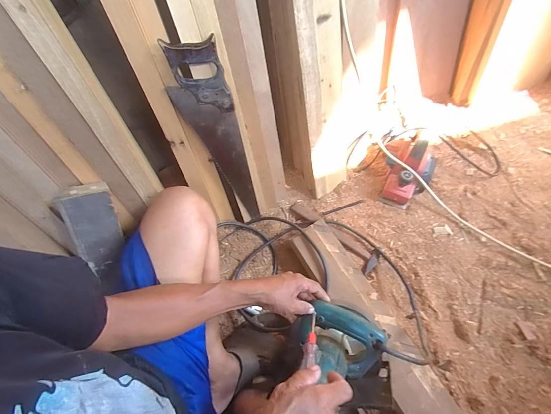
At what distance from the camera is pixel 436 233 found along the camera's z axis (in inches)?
31.24

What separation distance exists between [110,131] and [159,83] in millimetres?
124

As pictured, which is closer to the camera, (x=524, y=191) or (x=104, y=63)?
(x=104, y=63)

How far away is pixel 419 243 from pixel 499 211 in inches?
10.64

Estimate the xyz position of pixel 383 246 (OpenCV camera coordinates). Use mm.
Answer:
(304, 112, 791)

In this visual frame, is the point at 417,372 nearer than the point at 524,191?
Yes

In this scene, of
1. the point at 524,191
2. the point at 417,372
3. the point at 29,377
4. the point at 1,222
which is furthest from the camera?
the point at 524,191

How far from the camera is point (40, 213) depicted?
0.50m

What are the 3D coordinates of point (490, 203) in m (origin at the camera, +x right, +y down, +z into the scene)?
(0.641, -0.010, 0.835)

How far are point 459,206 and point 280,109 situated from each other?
62.5 centimetres

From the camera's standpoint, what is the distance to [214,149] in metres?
0.64

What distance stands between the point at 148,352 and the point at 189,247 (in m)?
0.17

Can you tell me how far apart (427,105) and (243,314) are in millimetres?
949

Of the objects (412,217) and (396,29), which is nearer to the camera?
(412,217)

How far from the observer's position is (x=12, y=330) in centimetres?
23.6

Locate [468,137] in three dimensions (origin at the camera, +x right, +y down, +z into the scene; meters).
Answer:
(0.655, -0.235, 0.950)

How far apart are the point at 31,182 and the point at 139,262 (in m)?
0.23

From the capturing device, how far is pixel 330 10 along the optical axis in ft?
1.97

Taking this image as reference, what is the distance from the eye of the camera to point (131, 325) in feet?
1.33

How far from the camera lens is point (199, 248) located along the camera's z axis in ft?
1.72

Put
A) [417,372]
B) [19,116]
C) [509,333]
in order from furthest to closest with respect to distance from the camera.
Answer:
1. [509,333]
2. [417,372]
3. [19,116]

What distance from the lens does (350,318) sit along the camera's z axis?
0.52 metres

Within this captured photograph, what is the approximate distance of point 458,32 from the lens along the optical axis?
0.93 metres
